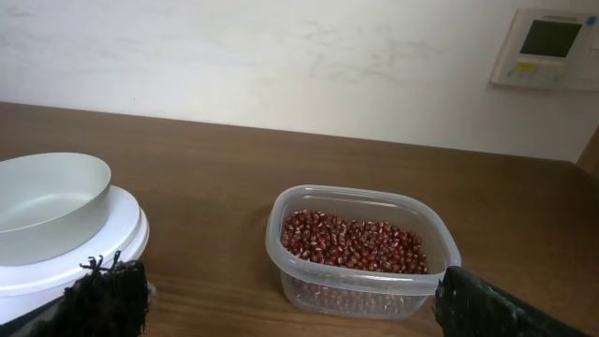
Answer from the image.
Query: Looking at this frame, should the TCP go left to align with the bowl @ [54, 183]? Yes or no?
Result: yes
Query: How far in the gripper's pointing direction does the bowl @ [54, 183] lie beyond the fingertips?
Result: about 199 mm
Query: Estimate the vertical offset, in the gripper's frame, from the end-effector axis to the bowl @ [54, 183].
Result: down: 71 mm
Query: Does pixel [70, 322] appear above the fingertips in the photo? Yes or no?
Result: no
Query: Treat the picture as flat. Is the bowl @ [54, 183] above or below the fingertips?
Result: above
